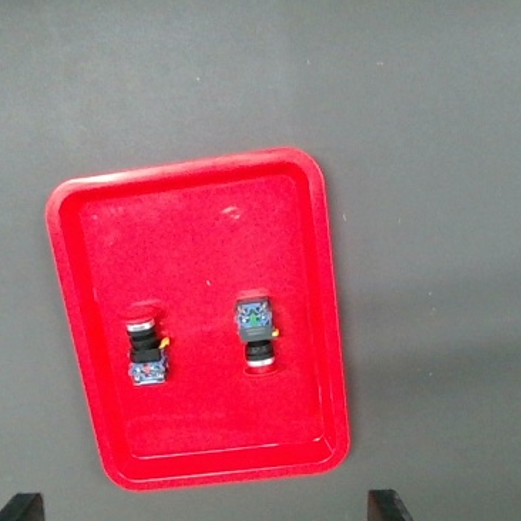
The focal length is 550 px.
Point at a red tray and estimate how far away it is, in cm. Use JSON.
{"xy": [177, 238], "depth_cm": 55.0}
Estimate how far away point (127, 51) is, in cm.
50.7
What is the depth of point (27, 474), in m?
0.628
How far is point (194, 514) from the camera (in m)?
0.632
